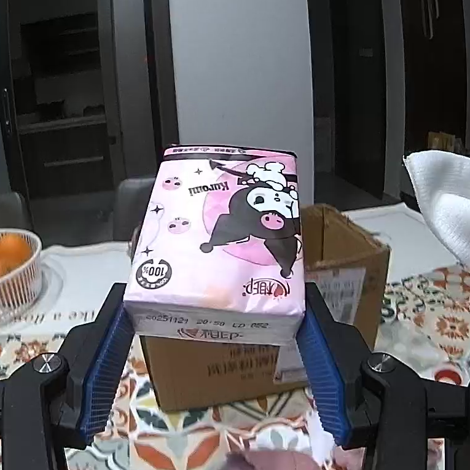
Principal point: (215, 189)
Along the camera axes (x right, y down, z forward), how far is the pink tissue pack from the camera in each direction? Give signed values in centimetres.
=> (0.2, 1.5, 10.5)
